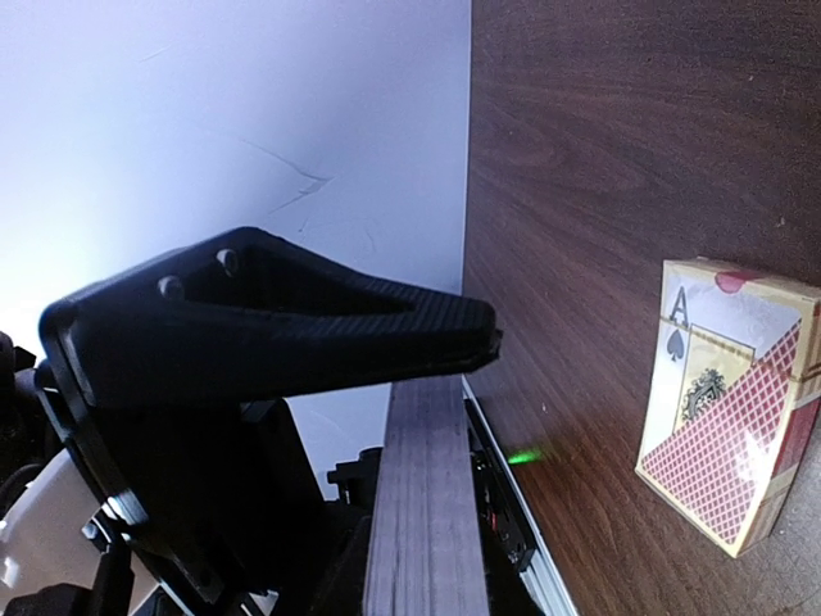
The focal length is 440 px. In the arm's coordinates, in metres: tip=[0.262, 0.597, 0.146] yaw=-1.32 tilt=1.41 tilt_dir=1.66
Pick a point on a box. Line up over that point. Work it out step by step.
Box: at (736, 372)
Spot straight below the gripper: (423, 538)
Offset right in the image ≈ -0.009 m, ignoring height (the point only appears right of the landing spot because of the viewpoint)
Offset up in the image ≈ 0.026 m
Image right, in the arm's axes = (cos(yaw), sin(yaw)) = (cos(-1.32), sin(-1.32)) = (0.248, -0.969)
Image up, in the arm's axes = (-sin(yaw), cos(yaw)) = (0.969, 0.248)
Move = offset right × image right + offset up × image up = -0.009 × (0.248, -0.969) + 0.026 × (0.969, 0.248) = (0.023, 0.015) m
Goal = tip + move = (0.262, 0.597) + (0.023, 0.015) = (0.285, 0.612) m
Distance to move = √(0.023² + 0.015²) = 0.027 m
Lined up to begin with (within 0.02 m)? 0.027 ≥ 0.02, so no
